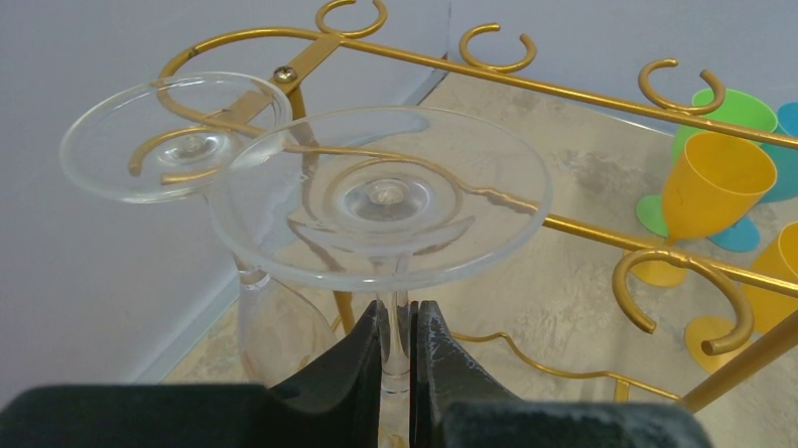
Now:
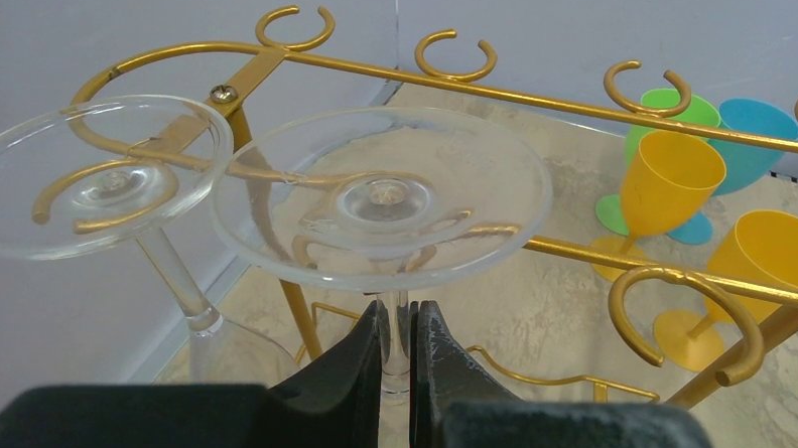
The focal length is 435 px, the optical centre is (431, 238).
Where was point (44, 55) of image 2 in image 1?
[131, 34]
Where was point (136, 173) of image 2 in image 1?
[210, 139]
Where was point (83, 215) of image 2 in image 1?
[165, 170]
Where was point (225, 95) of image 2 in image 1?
[286, 75]
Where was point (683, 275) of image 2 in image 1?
[687, 259]
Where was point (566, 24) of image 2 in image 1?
[622, 19]
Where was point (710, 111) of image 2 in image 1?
[767, 114]
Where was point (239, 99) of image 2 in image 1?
[298, 79]
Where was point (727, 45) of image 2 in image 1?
[796, 46]
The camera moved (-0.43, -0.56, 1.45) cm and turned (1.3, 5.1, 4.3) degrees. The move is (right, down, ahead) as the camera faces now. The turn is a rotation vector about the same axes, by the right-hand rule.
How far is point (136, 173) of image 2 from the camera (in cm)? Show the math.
Match in image 1: (210, 139)
Lens distortion: small
Without the rotation = (210, 139) rotated by (-1.3, -5.1, -4.3) degrees = (153, 164)
Parallax in x = 153 - 136 = 17 px
Pixels from centre = 153 - 431 = -278 px
Depth = (focal length × move right - pixels from centre × move ahead) / parallax = (435 × (-0.43) - (-278) × 1.45) / 17 = (-187.05 - (-403.1)) / 17 = 216.05 / 17 = 12.7 cm
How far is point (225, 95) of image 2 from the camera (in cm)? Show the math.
Match in image 1: (286, 75)
Lens distortion: small
Without the rotation = (286, 75) rotated by (-1.3, -5.1, -4.3) degrees = (231, 94)
Parallax in x = 231 - 225 = 6 px, too small to triangulate
Depth by eye ≈ 15.8 cm
